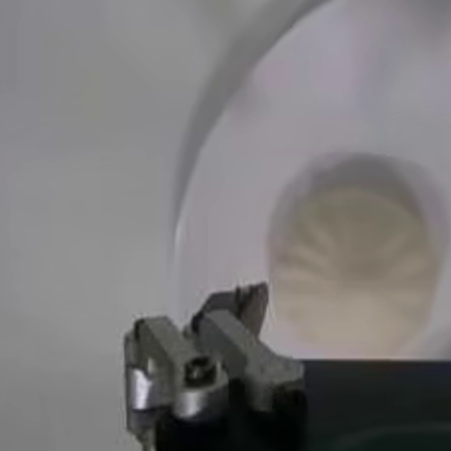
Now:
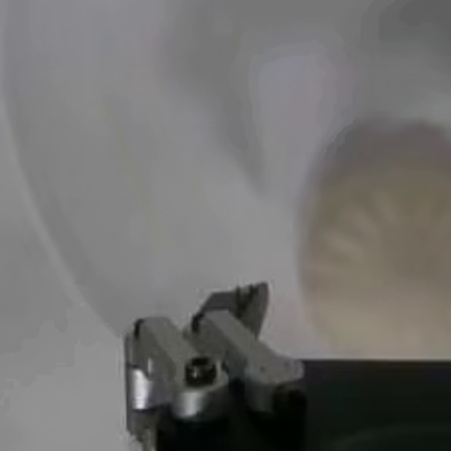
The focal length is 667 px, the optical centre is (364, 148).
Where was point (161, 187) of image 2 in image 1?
hidden
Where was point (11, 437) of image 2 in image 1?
out of view
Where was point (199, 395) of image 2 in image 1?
on the gripper
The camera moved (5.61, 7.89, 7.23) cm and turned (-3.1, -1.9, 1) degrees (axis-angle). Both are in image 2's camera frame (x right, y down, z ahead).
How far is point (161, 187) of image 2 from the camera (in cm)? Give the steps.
Match in image 1: hidden, so can't triangulate
Estimated depth ≈ 25.7 cm
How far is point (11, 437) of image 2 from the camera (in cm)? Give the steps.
Match in image 1: out of view, so can't triangulate
Estimated depth ≈ 27.4 cm
